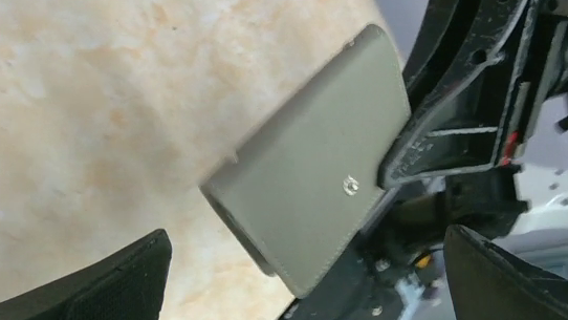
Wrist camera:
the card holder @ x=295, y=193 sideways distance from gripper: left: 0.6 centimeters
approach-axis distance from the gripper tips to the card holder @ x=295, y=193: 3.5 centimeters
